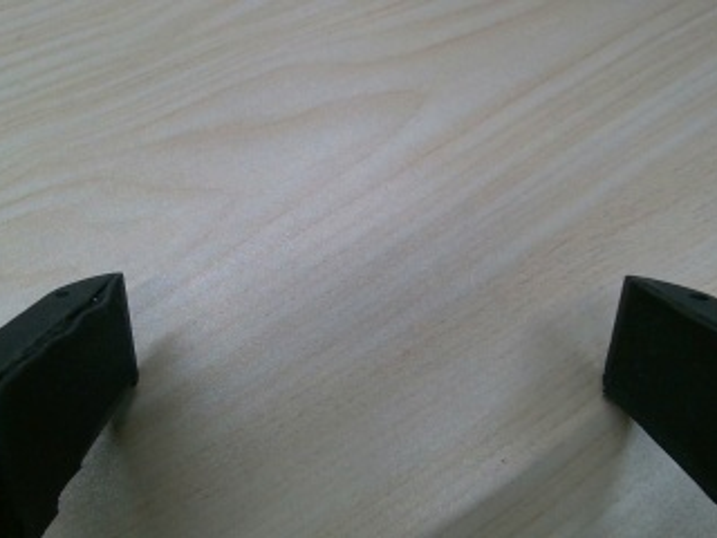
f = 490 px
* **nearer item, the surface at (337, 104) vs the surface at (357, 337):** The surface at (357, 337)
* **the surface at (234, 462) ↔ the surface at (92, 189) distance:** 73 millimeters
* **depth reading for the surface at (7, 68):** 129 millimeters
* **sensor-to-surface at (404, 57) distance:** 137 millimeters
